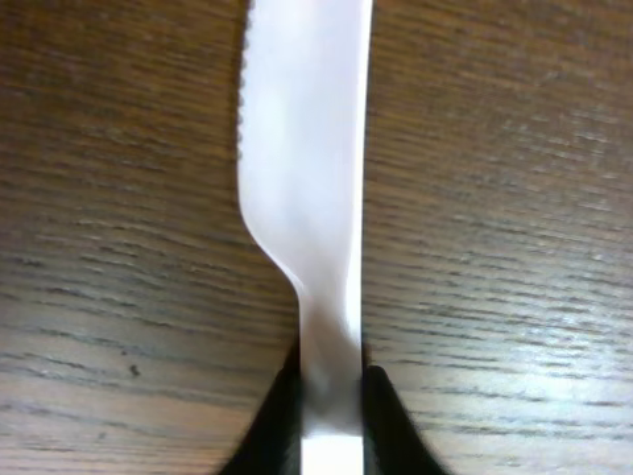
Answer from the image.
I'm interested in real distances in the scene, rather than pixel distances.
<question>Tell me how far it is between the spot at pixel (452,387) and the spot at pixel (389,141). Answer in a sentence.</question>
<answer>A straight line from the spot at pixel (452,387) to the spot at pixel (389,141) would be 0.062 metres long.</answer>
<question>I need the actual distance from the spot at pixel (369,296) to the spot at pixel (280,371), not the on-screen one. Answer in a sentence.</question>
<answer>The straight-line distance between the spot at pixel (369,296) and the spot at pixel (280,371) is 0.025 metres.</answer>
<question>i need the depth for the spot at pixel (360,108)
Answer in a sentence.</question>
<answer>The spot at pixel (360,108) appears at a camera distance of 0.077 metres.</answer>
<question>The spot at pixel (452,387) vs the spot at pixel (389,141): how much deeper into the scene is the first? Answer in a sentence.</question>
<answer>Subtracting the depth of the spot at pixel (389,141) from that of the spot at pixel (452,387) gives 0.021 metres.</answer>
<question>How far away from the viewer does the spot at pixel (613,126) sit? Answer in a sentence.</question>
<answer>The camera sees the spot at pixel (613,126) at a depth of 0.082 metres.</answer>
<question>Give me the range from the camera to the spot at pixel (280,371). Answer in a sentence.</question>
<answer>From the viewpoint of this photo, the spot at pixel (280,371) is 0.093 metres away.</answer>
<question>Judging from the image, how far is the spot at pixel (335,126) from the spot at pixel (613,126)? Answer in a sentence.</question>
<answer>The 3D distance between the spot at pixel (335,126) and the spot at pixel (613,126) comes to 0.056 metres.</answer>
